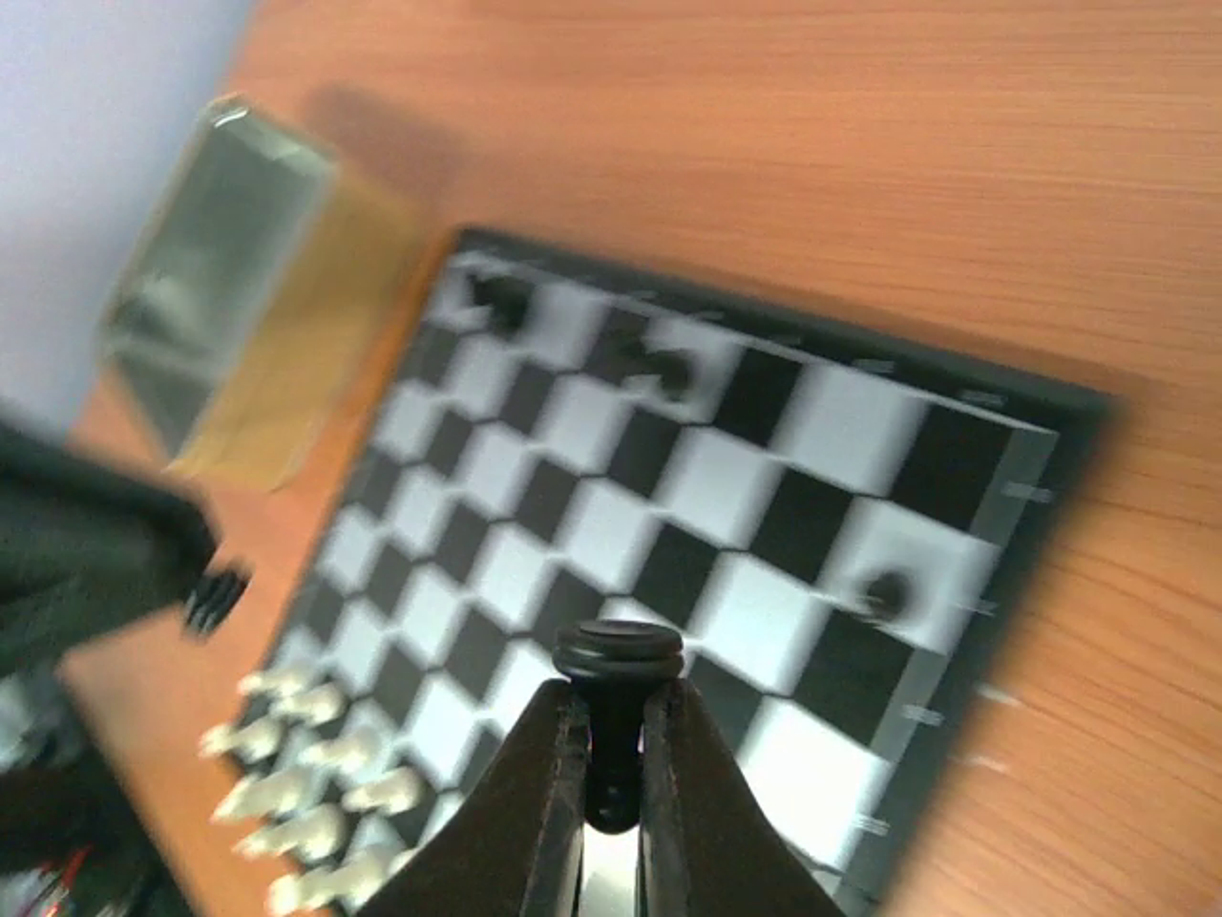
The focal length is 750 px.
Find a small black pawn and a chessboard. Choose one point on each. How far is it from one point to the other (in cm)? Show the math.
Small black pawn: at (888, 591), depth ≈ 20.2 cm
Chessboard: at (816, 495), depth ≈ 22.1 cm
Offset in the image plane ≈ 2.9 cm
Depth offset = 22.1 − 20.2 = 1.9 cm
Distance = √(offset in the image plane² + depth offset²) = √(2.9² + 1.9²) = 3.5 cm
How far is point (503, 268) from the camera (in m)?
0.33
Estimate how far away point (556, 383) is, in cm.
29.2
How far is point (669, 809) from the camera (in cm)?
6.3
